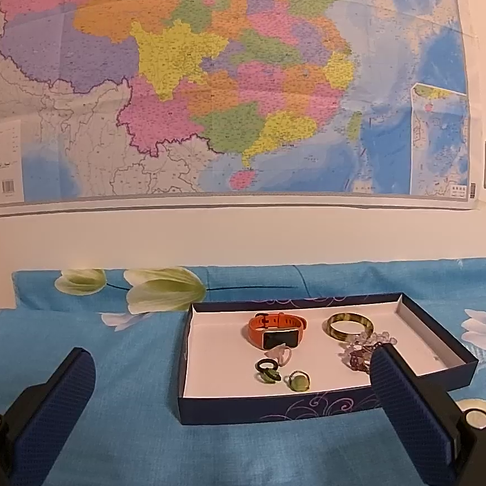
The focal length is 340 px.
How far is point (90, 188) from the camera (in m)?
0.488
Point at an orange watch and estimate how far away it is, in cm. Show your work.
Pixel: (276, 334)
Edges: (248, 331), (303, 330)
Size in the image = sqrt((303 - 248)^2 + (331 - 330)^2) = 55 px
True size ≈ 6.2 cm
Distance from the camera = focal length * true size / size in the image = 340 * 6.2 / 55 = 38.3 cm
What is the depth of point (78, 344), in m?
0.375
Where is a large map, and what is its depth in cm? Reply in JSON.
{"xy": [171, 47], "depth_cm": 43.4}
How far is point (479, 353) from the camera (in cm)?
32.7
